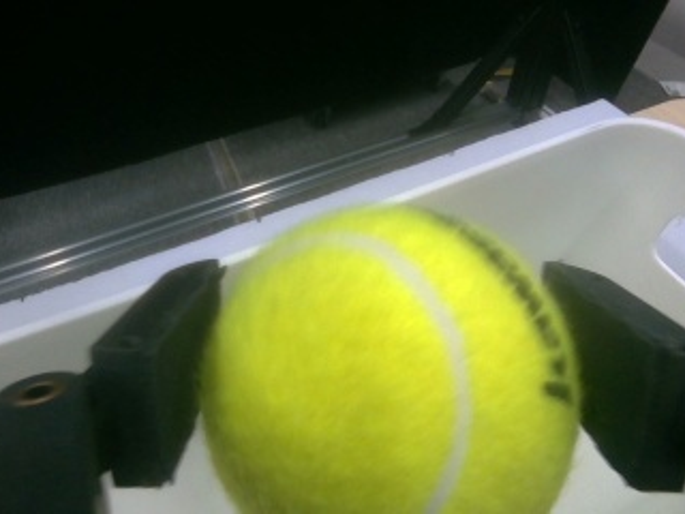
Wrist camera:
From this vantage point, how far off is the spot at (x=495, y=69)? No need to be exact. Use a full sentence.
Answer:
The photo places the spot at (x=495, y=69) at a depth of 51 in.
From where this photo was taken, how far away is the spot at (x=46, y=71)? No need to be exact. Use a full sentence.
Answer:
The camera sees the spot at (x=46, y=71) at a depth of 34 in.
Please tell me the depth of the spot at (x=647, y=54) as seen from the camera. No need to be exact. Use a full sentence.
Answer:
Measured from the camera, the spot at (x=647, y=54) is 66 in away.
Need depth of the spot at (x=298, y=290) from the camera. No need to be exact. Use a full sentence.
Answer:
The spot at (x=298, y=290) is at a depth of 3 in.
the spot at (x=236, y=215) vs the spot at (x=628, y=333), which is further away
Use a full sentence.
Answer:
Between the spot at (x=628, y=333) and the spot at (x=236, y=215), the one that lies farther from the camera is the spot at (x=236, y=215).
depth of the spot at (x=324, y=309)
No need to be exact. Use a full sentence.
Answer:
The range from the camera to the spot at (x=324, y=309) is 3 in.
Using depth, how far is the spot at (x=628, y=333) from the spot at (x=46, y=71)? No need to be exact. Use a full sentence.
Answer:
The Euclidean distance from the spot at (x=628, y=333) to the spot at (x=46, y=71) measures 41 in.
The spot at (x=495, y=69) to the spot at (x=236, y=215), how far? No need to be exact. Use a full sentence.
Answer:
As the crow flies, the spot at (x=495, y=69) to the spot at (x=236, y=215) is 32 in.
